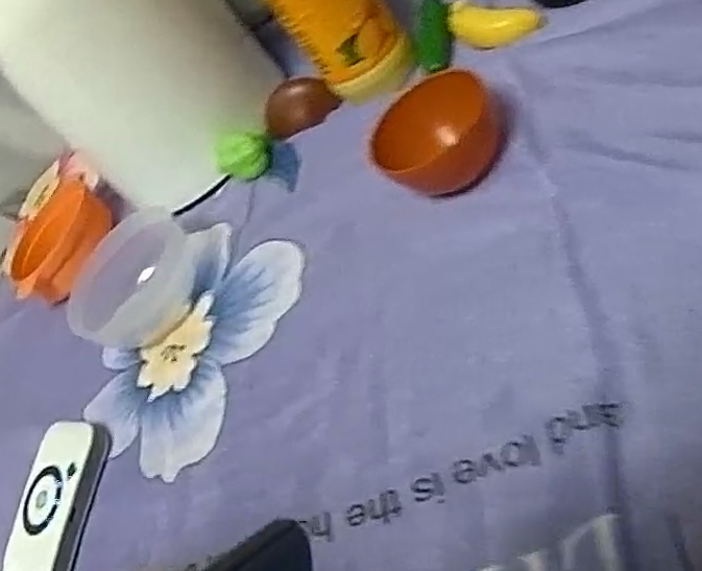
Of the spot at pixel column 396, row 196 and the spot at pixel column 655, row 435, which is a longer way from the camera? Use a full sentence. As for the spot at pixel column 396, row 196 and the spot at pixel column 655, row 435, the farther away is the spot at pixel column 396, row 196.
Of the spot at pixel column 541, row 207 and the spot at pixel column 28, row 42, which is a longer way from the camera? Use a full sentence. As for the spot at pixel column 541, row 207 and the spot at pixel column 28, row 42, the farther away is the spot at pixel column 28, row 42.
Of the spot at pixel column 172, row 361 and the spot at pixel column 620, row 525, which is a longer way from the camera? Use a full sentence. As for the spot at pixel column 172, row 361 and the spot at pixel column 620, row 525, the farther away is the spot at pixel column 172, row 361.
Estimate the camera's range to the spot at pixel column 130, row 64. Answer in cm. Use a full sentence. The distance between the lens and the spot at pixel column 130, row 64 is 45.7 cm.
Not the pixel distance, the real one: how far is the spot at pixel column 172, row 361 from the spot at pixel column 655, row 435? Answer in cm. Use a full sentence. Going straight from the spot at pixel column 172, row 361 to the spot at pixel column 655, row 435 covers 28.1 cm.
Estimate how far the spot at pixel column 396, row 196 lies from the spot at pixel column 620, row 525 in the physical scene. Answer in cm. Use a full sentence. Measured in 3D, the distance from the spot at pixel column 620, row 525 to the spot at pixel column 396, row 196 is 21.5 cm.
